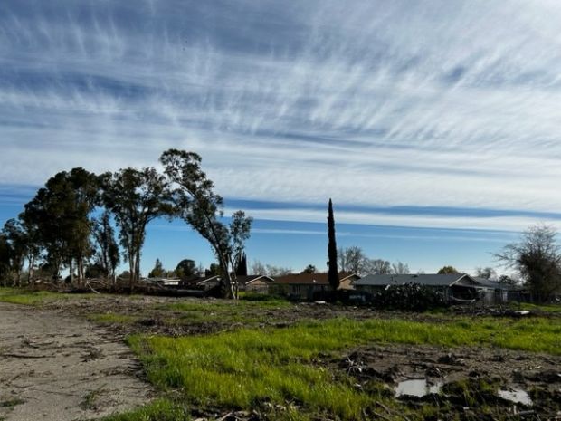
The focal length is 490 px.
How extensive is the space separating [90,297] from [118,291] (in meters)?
10.9

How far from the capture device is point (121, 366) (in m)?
10.1

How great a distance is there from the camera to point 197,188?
50.4 metres

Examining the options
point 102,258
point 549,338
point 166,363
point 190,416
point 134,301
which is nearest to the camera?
point 190,416

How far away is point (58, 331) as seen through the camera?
17.0 metres

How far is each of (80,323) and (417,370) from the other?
14727 millimetres

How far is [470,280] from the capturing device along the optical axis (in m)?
57.7

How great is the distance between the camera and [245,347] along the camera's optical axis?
12.1m

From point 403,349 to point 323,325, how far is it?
4.94 m

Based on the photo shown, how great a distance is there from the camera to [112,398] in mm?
7450

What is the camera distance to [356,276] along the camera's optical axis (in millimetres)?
77886

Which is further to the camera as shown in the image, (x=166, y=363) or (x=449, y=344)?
(x=449, y=344)

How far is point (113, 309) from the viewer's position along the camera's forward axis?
1084 inches

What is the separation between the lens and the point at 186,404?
7.07 metres

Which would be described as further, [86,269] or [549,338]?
[86,269]

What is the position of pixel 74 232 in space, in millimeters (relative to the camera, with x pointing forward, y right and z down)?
(55009, -23196, 2453)

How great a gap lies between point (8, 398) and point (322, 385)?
4.97 meters

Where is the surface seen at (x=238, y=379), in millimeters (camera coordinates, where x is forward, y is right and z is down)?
(8444, -728, 2927)

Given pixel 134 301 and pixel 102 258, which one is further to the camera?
pixel 102 258

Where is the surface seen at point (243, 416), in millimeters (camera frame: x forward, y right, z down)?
(6722, -505, 2828)

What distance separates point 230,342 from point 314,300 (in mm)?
32235

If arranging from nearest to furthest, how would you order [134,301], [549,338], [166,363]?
[166,363]
[549,338]
[134,301]

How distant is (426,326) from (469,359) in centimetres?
594
